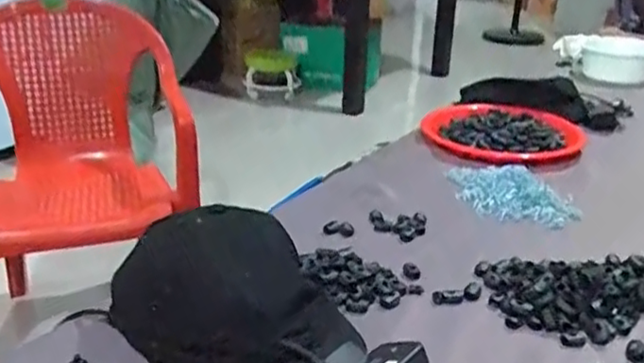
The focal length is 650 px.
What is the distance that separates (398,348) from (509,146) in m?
0.613

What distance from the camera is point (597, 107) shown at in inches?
48.04

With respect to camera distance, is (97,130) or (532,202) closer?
(532,202)

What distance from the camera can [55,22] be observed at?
163.4 centimetres

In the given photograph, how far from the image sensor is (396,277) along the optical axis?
0.688m

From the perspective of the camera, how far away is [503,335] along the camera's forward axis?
2.002 feet

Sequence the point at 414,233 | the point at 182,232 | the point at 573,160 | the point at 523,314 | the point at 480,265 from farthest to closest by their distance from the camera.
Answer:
the point at 573,160, the point at 414,233, the point at 480,265, the point at 523,314, the point at 182,232

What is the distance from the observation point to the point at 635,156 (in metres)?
1.067

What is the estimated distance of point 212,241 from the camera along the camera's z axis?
56.9cm

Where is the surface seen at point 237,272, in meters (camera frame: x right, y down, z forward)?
(-0.075, 0.081, 0.576)

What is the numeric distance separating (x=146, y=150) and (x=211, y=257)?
2097mm

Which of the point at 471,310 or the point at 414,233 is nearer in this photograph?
the point at 471,310

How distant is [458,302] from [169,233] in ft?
0.972

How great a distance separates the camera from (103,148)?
5.503 feet

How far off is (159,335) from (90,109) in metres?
1.191

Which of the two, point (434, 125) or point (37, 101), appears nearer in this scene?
point (434, 125)

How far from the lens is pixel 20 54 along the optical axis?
1.571 metres

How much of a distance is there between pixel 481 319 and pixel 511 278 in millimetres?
72

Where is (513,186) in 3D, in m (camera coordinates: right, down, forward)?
(0.262, 0.007, 0.890)

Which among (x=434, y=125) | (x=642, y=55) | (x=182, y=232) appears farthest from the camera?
(x=642, y=55)

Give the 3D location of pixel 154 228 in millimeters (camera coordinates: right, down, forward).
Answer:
(-149, 41, 576)

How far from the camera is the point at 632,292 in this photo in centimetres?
65.4

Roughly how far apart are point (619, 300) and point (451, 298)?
162 millimetres
